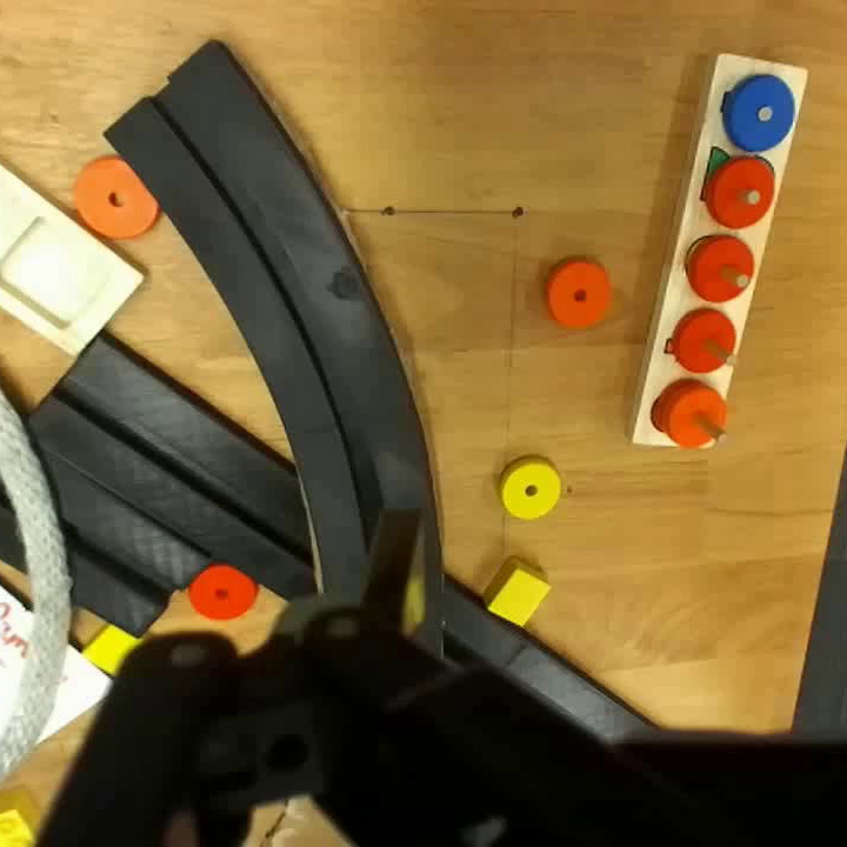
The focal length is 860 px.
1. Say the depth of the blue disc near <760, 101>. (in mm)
Somewhere near 439 millimetres.
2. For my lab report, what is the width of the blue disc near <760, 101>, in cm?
Roughly 3.7 centimetres.
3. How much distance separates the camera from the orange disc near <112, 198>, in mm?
I'd estimate 405 millimetres.
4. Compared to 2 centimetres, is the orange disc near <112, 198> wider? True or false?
True.
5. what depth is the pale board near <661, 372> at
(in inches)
Maybe 19.7 inches.
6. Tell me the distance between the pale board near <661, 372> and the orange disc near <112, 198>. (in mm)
roughly 302 millimetres
